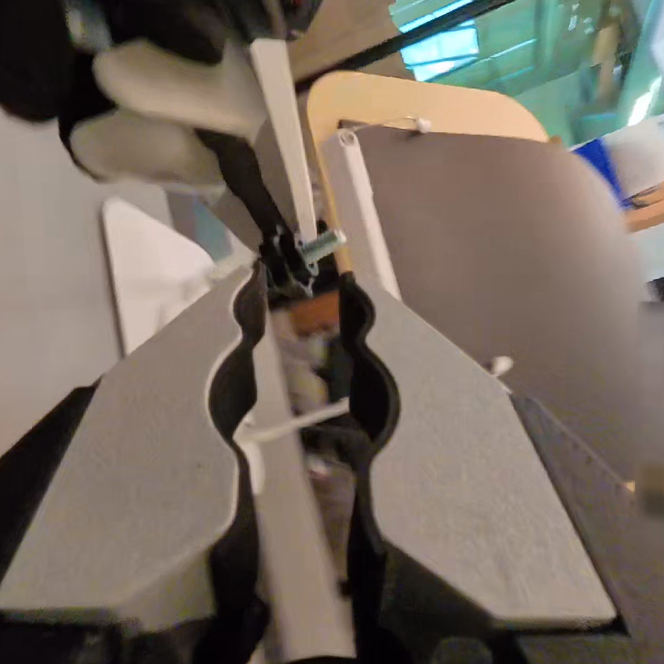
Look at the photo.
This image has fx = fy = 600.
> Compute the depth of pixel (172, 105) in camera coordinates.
171 mm
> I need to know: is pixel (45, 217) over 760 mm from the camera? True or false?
False
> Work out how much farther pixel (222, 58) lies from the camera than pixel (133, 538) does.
110 mm
